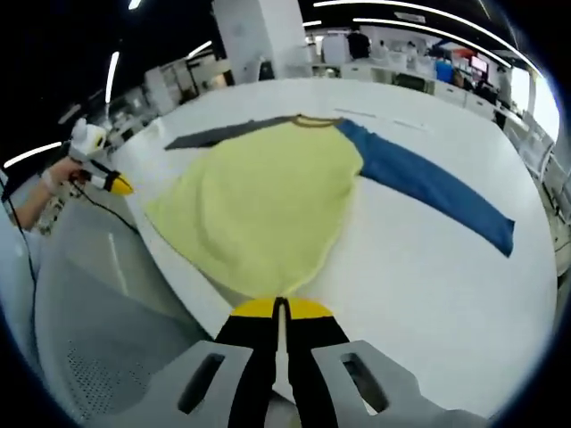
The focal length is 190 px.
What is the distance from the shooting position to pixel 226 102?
0.84 metres

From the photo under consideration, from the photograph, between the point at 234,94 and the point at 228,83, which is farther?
the point at 228,83

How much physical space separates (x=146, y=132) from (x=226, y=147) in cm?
115.6

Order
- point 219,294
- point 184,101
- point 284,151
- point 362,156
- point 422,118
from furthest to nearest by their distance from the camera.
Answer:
point 184,101, point 422,118, point 284,151, point 362,156, point 219,294

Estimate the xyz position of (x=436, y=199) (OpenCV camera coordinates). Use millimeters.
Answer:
(222, -22, 205)

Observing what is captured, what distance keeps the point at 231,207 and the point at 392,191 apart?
0.23m

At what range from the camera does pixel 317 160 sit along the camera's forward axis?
312 millimetres

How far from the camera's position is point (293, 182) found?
0.928ft

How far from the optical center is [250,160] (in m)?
0.35

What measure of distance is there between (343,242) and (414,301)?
0.340 ft

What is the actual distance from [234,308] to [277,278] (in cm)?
5.4

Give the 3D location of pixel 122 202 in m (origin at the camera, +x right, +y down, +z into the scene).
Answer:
(-0.443, -0.033, 0.387)

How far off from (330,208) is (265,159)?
0.570 feet

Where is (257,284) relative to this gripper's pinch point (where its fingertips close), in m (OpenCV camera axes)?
(-0.037, 0.017, 0.057)

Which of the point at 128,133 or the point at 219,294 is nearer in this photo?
the point at 219,294

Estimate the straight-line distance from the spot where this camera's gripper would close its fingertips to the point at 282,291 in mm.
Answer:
51

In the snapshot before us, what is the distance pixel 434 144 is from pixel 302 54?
261.9cm

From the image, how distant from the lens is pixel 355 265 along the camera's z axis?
7.04 inches

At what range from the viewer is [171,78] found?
3.81 metres

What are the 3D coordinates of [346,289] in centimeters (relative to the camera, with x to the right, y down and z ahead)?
(6.1, 7.2, 16.4)

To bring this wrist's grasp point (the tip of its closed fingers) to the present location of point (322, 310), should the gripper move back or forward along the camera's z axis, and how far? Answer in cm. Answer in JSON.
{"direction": "back", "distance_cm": 3.9}

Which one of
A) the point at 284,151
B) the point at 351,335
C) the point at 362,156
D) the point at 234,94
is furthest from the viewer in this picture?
the point at 234,94

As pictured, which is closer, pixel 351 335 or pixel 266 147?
pixel 351 335

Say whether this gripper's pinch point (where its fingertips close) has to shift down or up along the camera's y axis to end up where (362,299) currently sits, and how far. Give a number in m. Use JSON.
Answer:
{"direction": "down", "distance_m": 0.024}

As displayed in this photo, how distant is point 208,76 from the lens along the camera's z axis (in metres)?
4.31

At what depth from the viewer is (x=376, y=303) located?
147 mm

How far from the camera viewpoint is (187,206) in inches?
11.74
